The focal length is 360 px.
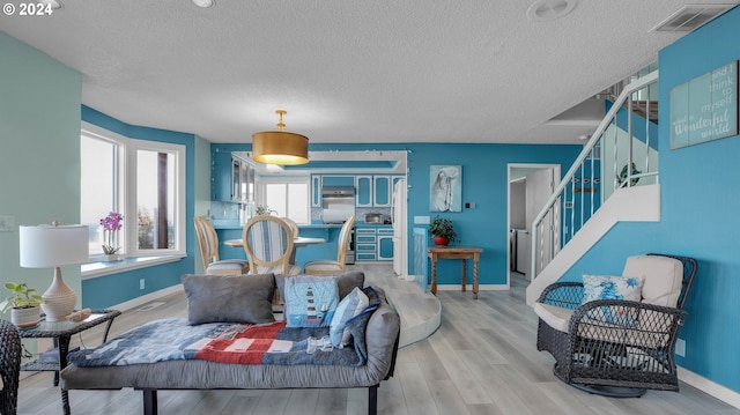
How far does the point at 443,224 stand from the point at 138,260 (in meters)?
4.23

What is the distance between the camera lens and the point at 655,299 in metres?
2.33

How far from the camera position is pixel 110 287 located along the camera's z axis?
4070 millimetres

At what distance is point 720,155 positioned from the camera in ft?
7.33

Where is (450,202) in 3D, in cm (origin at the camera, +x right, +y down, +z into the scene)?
(131, -8, 584)

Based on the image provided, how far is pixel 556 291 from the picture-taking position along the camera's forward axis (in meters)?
3.16

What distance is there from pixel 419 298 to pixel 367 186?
451 centimetres

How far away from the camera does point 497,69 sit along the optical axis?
9.59 feet

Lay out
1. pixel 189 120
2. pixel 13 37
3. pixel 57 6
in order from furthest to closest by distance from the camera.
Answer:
1. pixel 189 120
2. pixel 13 37
3. pixel 57 6

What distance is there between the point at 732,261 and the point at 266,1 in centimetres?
315

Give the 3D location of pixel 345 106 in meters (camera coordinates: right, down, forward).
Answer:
(-0.27, -1.10, 3.92)

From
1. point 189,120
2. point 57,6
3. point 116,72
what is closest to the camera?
point 57,6

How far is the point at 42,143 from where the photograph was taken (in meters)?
2.71

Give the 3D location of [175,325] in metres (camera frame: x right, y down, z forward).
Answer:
(-1.32, 0.80, 2.43)

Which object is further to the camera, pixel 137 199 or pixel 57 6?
pixel 137 199

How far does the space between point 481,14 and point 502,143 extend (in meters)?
4.05

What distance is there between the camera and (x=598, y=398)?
228 centimetres

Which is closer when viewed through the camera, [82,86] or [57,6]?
[57,6]

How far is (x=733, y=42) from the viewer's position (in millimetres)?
2150

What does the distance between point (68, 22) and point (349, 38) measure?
176 cm

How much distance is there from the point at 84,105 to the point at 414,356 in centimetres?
434

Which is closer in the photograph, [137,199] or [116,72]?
[116,72]

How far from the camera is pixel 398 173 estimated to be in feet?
28.3
